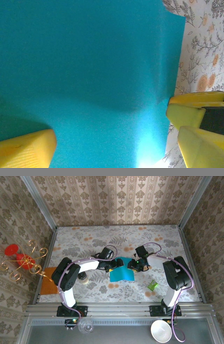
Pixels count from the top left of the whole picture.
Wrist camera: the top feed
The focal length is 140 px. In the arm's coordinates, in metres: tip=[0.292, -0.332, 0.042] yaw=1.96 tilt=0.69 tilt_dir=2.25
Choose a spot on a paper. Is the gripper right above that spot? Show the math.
Paper: pixel (91, 70)
Going straight down, the gripper lands at: (97, 119)
Error right in the image ≈ -0.003 m
Error up in the image ≈ 0.042 m
Image right, in the arm's axes = (cos(yaw), sin(yaw)) = (cos(1.96), sin(1.96)) = (-0.379, 0.925)
Image up, in the arm's axes = (-sin(yaw), cos(yaw)) = (-0.925, -0.379)
Move = error right × image right + error up × image up = -0.003 × (-0.379, 0.925) + 0.042 × (-0.925, -0.379) = (-0.038, -0.019) m
New position = tip + move = (0.292, -0.332) + (-0.038, -0.019) = (0.254, -0.351) m
Length of the move = √((-0.038)² + (-0.019)²) = 0.042 m
Lined up (within 0.02 m)? 0.042 ≥ 0.02, so no
